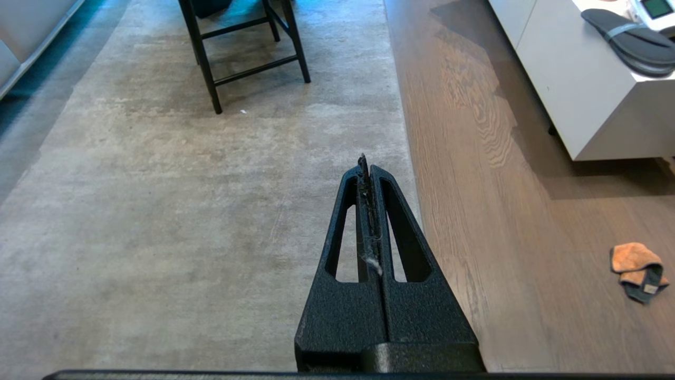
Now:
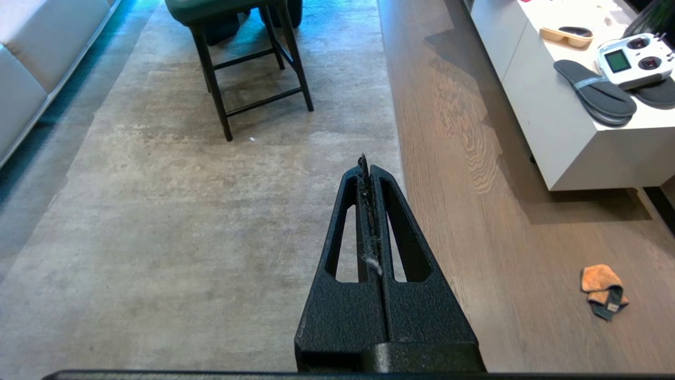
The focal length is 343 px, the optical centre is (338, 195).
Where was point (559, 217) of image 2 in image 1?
[582, 192]
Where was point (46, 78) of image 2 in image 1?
[18, 46]
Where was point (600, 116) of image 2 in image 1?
[639, 66]
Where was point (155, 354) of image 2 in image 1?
[128, 342]
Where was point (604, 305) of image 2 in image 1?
[640, 286]
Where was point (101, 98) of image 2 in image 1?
[82, 72]
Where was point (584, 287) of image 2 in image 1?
[615, 267]
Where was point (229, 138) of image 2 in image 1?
[218, 111]
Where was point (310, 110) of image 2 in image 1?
[307, 81]
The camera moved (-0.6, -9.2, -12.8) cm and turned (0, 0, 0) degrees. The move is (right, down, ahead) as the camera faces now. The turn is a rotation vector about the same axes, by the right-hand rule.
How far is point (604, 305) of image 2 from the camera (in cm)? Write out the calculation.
Match in image 1: (640, 286)
Lens distortion: small
With the camera's turn undone = (640, 286) rotated by (0, 0, 0) degrees = (640, 286)
Disparity in x = 640 - 604 = 36 px
Pixels from centre = 640 - 338 = 302 px
Depth = (focal length * move right - pixels from centre * move ahead) / disparity = (343 * (-0.6) - 302 * (-12.8)) / 36 = (-205.8 - (-3865.6)) / 36 = 3659.8 / 36 = 101.7 cm
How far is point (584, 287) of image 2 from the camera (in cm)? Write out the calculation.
Match in image 1: (615, 267)
Lens distortion: small
With the camera's turn undone = (615, 267) rotated by (0, 0, 0) degrees = (615, 267)
Disparity in x = 615 - 584 = 31 px
Pixels from centre = 615 - 338 = 277 px
Depth = (focal length * move right - pixels from centre * move ahead) / disparity = (343 * (-0.6) - 277 * (-12.8)) / 31 = (-205.8 - (-3545.6)) / 31 = 3339.8 / 31 = 107.7 cm
